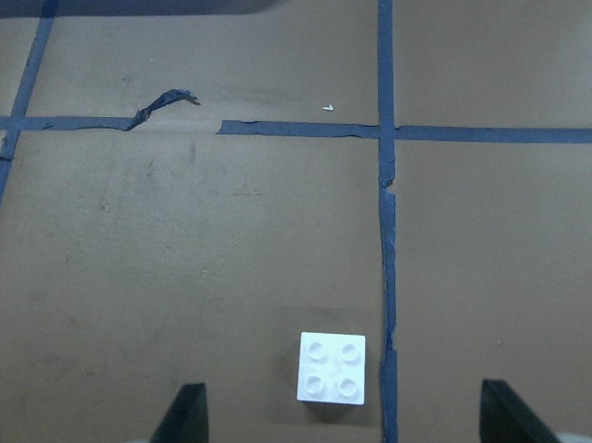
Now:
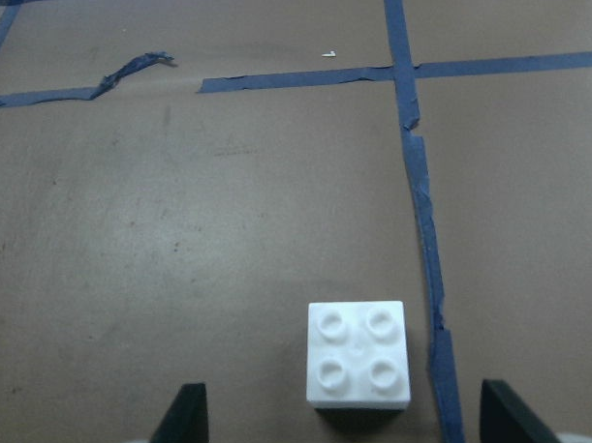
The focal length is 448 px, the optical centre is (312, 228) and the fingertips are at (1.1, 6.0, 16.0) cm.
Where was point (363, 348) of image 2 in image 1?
[336, 367]
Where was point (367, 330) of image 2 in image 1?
[339, 355]
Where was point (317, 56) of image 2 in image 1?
[318, 108]
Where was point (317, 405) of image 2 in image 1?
[303, 400]
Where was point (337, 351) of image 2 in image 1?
[319, 368]
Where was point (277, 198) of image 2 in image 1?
[280, 237]
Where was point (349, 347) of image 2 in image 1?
[326, 366]
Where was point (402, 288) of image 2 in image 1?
[367, 317]
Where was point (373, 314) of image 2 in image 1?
[344, 345]
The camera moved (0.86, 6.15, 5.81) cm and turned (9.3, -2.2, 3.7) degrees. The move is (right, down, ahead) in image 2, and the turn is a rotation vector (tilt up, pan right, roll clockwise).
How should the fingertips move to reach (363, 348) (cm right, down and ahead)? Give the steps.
In image 1: (336, 367)
Lens distortion: small
Without the rotation = (336, 367) rotated by (-9.3, 2.2, -3.7) degrees = (368, 450)
Disparity in y = 450 - 348 = 102 px
Pixels from centre = 450 - 228 = 222 px
Depth = (focal length * move down - pixels from centre * move ahead) / disparity = (448 * 6.15 - 222 * 5.81) / 102 = (2755.2 - 1289.82) / 102 = 1465.38 / 102 = 14.4 cm
Right of the camera = (x - centre x) * depth / focal length = (363 - 312) * 14.4 / 448 = 1.6 cm
Down from the camera = (y - centre y) * depth / focal length = (348 - 228) * 14.4 / 448 = 3.9 cm
Offset = (right, down, depth) - fingertips = (1.6, 3.9, 14.4) - (1.1, 6.0, 16.0) = (0.5, -2.1, -1.6) cm
Between the fingers? no
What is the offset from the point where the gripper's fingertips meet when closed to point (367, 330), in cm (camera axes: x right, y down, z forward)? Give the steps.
In image 1: (339, 355)
Lens distortion: small
Without the rotation = (339, 355) rotated by (-9.3, 2.2, -3.7) degrees = (370, 436)
Disparity in y = 436 - 330 = 106 px
Pixels from centre = 436 - 228 = 208 px
Depth = (focal length * move down - pixels from centre * move ahead) / disparity = (448 * 6.15 - 208 * 5.81) / 106 = (2755.2 - 1208.48) / 106 = 1546.72 / 106 = 14.6 cm
Right of the camera = (x - centre x) * depth / focal length = (367 - 312) * 14.6 / 448 = 1.8 cm
Down from the camera = (y - centre y) * depth / focal length = (330 - 228) * 14.6 / 448 = 3.3 cm
Offset = (right, down, depth) - fingertips = (1.8, 3.3, 14.6) - (1.1, 6.0, 16.0) = (0.7, -2.7, -1.4) cm
Between the fingers? no
